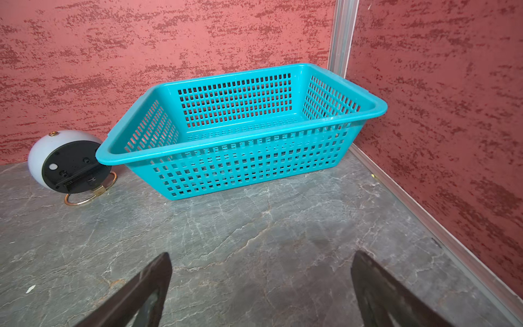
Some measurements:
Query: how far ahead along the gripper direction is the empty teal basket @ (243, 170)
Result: Approx. 160 millimeters
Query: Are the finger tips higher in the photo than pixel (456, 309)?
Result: Yes
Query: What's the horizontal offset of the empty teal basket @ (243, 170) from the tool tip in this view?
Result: 22 millimeters to the left
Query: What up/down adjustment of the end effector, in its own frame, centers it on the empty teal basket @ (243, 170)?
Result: 37 millimeters down
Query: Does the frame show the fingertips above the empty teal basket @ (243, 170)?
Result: No
